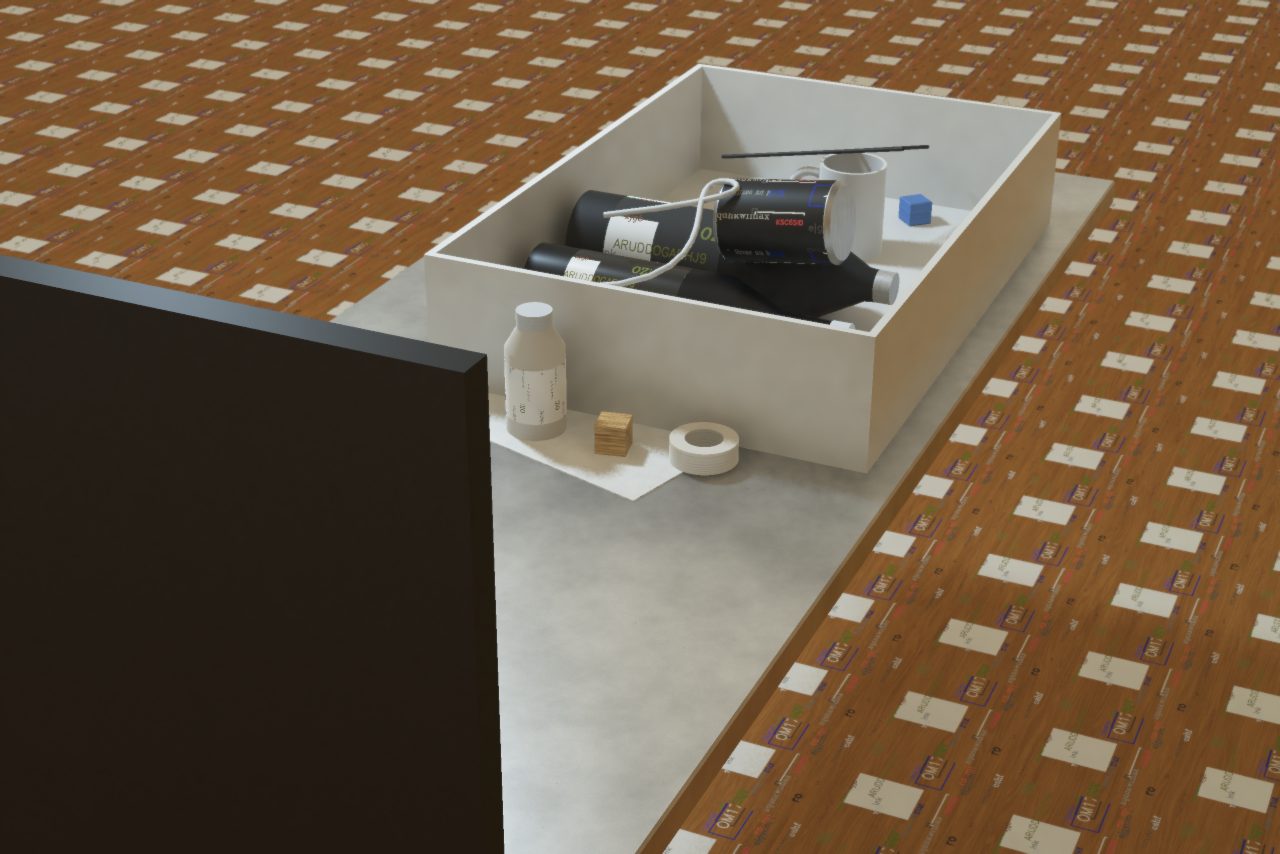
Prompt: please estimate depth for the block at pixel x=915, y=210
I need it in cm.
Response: 206

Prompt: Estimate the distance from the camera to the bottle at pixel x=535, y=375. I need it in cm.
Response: 161

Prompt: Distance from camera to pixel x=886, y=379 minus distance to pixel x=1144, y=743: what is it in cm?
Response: -100

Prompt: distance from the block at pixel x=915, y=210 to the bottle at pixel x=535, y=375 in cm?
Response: 61

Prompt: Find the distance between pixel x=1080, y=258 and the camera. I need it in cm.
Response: 406

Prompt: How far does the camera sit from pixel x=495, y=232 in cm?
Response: 178

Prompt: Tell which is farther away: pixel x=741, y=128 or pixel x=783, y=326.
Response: pixel x=741, y=128

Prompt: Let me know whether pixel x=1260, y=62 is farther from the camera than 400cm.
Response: yes

